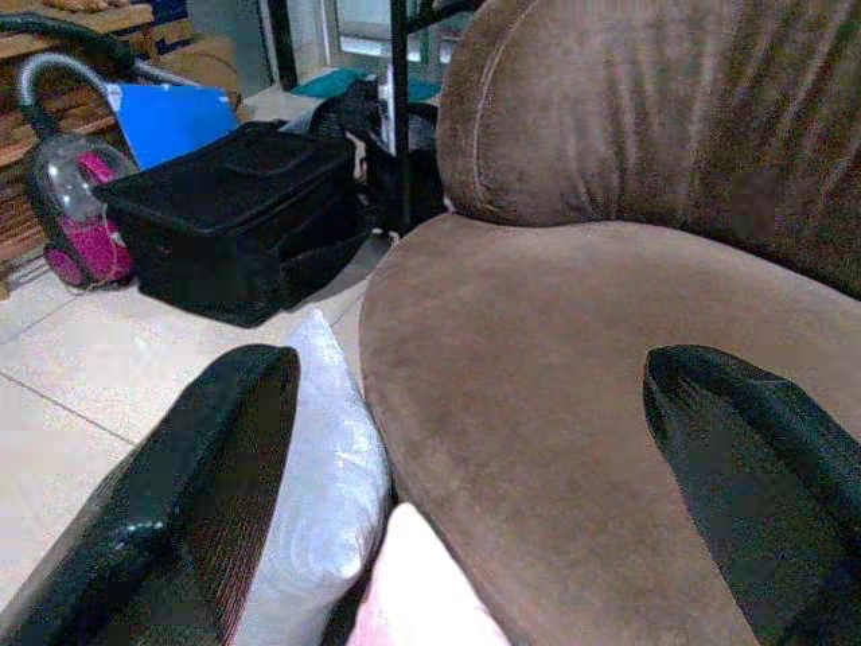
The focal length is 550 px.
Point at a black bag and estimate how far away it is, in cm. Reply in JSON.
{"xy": [237, 228], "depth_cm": 97.2}
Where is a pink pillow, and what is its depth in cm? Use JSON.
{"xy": [420, 602], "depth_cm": 38.3}
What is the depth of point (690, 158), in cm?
65.2
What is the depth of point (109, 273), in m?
1.170
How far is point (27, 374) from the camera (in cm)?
102.4
